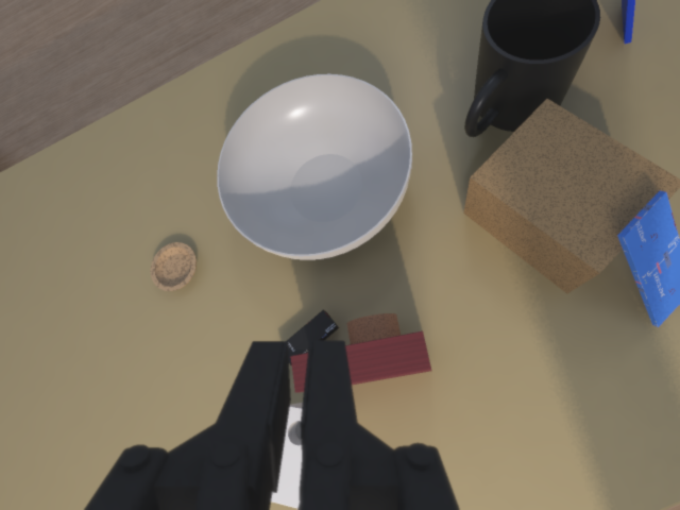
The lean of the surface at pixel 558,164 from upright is 90°.
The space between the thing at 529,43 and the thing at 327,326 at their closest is 199 millimeters.
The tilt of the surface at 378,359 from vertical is 90°.
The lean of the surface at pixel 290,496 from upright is 90°.
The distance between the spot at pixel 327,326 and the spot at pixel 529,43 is 323 millimeters.
